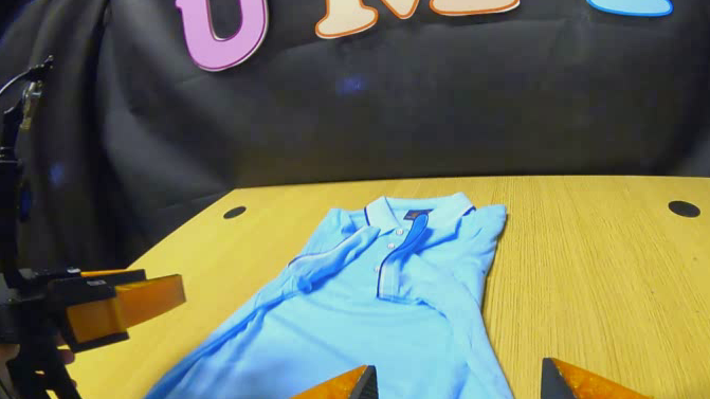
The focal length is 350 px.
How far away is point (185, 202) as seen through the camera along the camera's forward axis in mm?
838

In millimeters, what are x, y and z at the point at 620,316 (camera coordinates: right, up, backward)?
(236, -123, -221)

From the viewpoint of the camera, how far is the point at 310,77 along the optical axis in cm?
59.6

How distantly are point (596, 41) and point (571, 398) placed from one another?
0.583 metres

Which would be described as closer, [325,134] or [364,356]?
[364,356]

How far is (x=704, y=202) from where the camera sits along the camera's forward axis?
31.4 cm

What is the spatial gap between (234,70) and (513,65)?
1.722ft

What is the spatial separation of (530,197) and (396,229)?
217mm

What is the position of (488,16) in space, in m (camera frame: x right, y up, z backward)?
(0.187, 0.345, -0.446)

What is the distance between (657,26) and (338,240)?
0.670 metres

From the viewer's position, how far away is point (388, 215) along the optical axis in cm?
50.2

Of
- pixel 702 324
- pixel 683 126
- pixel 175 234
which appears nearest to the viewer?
pixel 702 324

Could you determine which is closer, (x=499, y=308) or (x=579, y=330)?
(x=579, y=330)

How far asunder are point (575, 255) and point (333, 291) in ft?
0.931

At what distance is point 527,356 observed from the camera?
22.5 centimetres

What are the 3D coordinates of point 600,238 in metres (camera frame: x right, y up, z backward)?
(0.295, -0.051, -0.330)

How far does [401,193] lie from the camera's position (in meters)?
0.589

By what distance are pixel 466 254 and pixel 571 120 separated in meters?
0.352

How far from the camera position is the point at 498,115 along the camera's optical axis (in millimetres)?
524

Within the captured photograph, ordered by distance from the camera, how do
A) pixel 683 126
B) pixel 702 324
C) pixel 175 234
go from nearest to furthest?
pixel 702 324 → pixel 683 126 → pixel 175 234

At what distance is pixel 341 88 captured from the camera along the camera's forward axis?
0.593 m

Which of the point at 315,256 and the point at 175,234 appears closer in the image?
the point at 315,256

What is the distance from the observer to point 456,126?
561 mm
